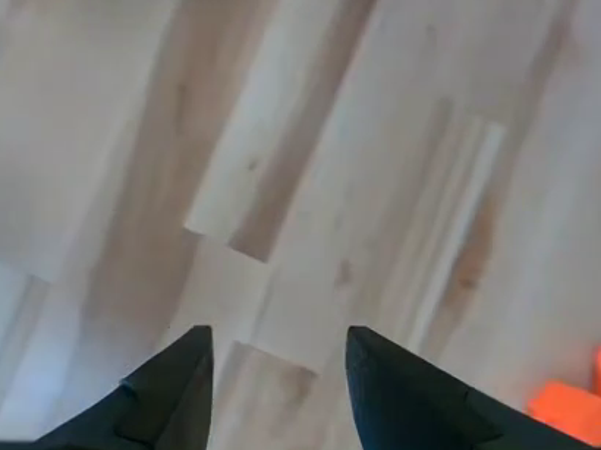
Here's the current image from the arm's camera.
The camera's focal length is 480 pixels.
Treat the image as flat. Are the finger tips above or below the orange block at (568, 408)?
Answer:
Above.
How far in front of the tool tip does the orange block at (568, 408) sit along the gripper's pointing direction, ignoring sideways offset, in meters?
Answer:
0.093 meters.
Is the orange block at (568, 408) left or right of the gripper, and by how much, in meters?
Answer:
0.144 meters to the right.
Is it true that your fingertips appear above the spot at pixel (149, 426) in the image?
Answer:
Yes.
